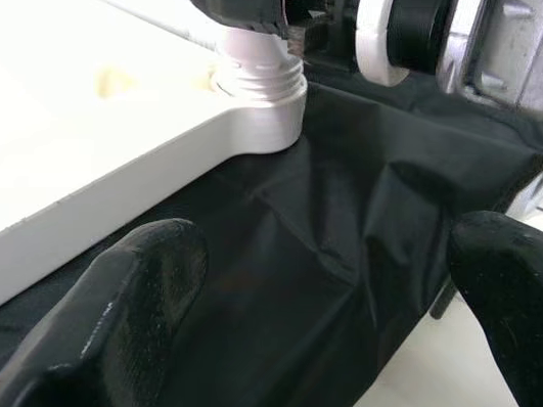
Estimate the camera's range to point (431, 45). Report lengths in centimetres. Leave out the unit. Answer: 13.8
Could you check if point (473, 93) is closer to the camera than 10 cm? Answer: no
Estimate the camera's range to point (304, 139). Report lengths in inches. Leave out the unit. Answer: 9.9
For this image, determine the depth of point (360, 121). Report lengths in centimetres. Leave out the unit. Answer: 26.9
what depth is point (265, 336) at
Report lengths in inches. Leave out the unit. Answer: 6.1
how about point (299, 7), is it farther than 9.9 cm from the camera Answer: yes
